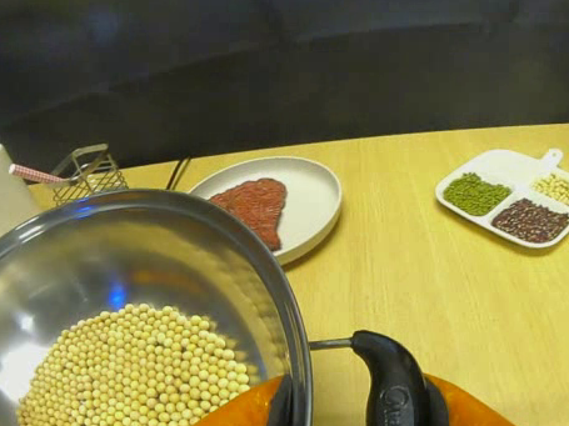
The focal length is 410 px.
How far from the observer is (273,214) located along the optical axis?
46.5cm

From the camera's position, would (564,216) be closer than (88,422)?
No

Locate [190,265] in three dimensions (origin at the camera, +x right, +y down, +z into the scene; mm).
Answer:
(-56, 35, 233)

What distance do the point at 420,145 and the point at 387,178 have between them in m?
0.111

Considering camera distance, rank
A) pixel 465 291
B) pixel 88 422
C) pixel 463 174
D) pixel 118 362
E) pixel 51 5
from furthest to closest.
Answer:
pixel 51 5 → pixel 463 174 → pixel 465 291 → pixel 118 362 → pixel 88 422

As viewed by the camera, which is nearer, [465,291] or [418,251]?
[465,291]

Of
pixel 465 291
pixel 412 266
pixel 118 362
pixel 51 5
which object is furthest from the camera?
pixel 51 5

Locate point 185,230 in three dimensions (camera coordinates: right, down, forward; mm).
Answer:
(-57, 11, 226)

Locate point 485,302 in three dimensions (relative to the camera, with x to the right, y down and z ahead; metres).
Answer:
(0.174, 0.091, 0.312)

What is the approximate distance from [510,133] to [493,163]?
148 millimetres

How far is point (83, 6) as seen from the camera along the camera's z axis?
1.750ft

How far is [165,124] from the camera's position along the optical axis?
2.225 ft

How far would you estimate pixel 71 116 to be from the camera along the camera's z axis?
67.6 centimetres

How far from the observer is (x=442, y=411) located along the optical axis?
0.326 ft

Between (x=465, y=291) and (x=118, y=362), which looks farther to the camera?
(x=465, y=291)

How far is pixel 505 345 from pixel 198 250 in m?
0.248

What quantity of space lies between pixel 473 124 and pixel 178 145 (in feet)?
1.691

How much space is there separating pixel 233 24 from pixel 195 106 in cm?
17.1

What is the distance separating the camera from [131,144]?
714 millimetres

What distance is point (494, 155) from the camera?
47.2cm

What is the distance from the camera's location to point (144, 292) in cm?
25.2

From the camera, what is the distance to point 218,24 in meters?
0.547

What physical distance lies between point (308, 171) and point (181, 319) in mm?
335
